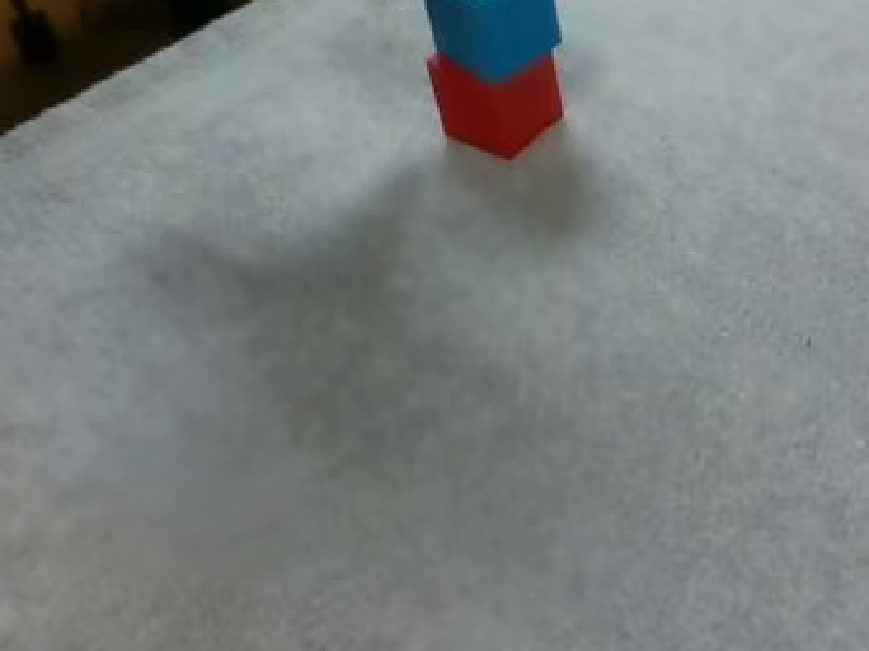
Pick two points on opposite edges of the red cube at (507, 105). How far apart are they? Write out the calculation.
True size ≈ 5.3 cm
Edge pixels: (438, 105), (560, 105)
Size in pixels = 560 − 438 = 122 px
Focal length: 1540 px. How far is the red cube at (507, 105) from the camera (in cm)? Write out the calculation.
Depth = focal length × true size ÷ size in pixels = 1540 × 5.3 ÷ 122 = 66.9 cm
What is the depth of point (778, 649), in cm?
47.9
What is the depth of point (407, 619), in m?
0.50
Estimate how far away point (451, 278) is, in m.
0.62
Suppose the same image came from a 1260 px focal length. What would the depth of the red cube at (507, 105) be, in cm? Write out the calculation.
Depth = focal length × true size ÷ size in pixels = 1260 × 5.3 ÷ 122 = 54.7 cm
